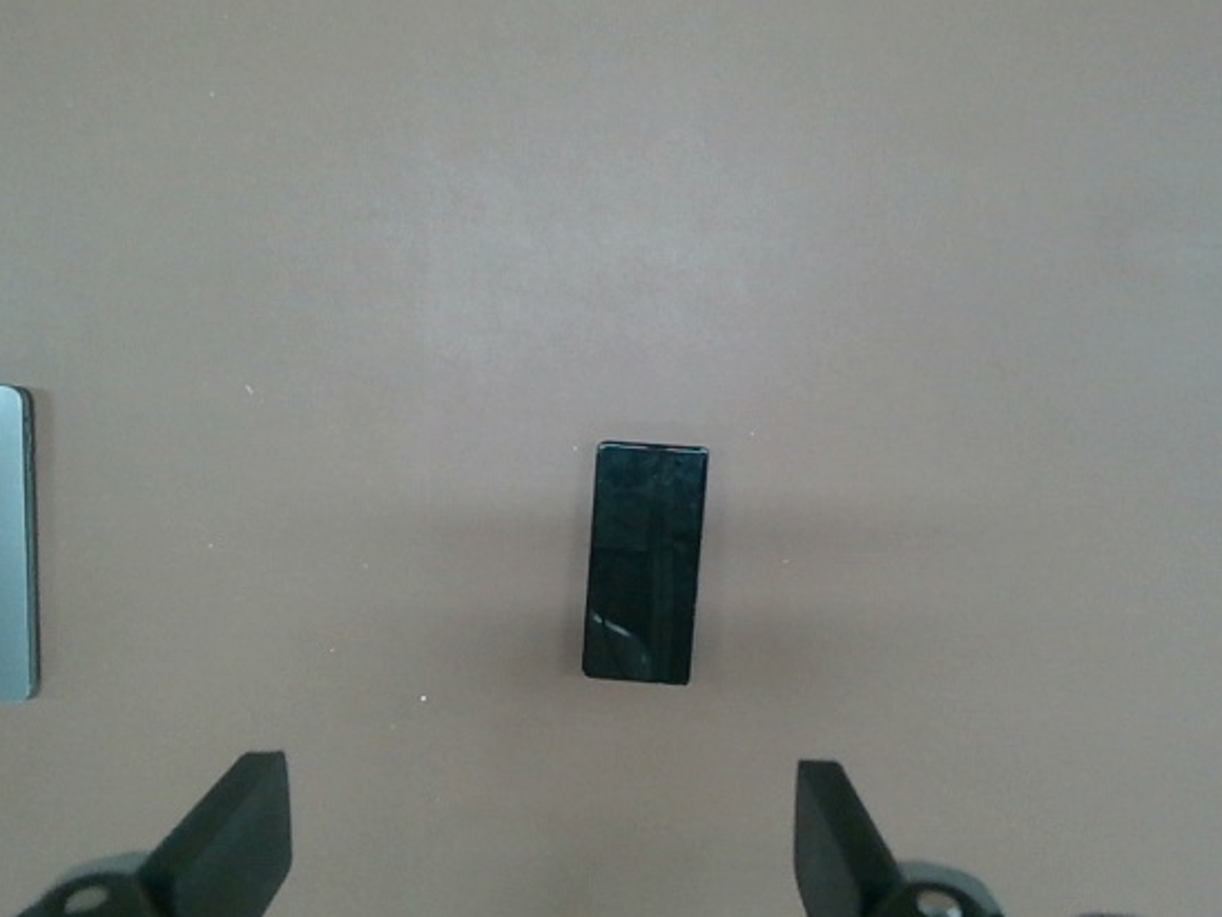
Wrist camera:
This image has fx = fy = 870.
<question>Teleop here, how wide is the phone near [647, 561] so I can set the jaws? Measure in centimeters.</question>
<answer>7 centimeters.</answer>
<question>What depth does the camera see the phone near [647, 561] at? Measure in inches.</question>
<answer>22 inches.</answer>
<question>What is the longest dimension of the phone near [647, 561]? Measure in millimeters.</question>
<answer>156 millimeters.</answer>
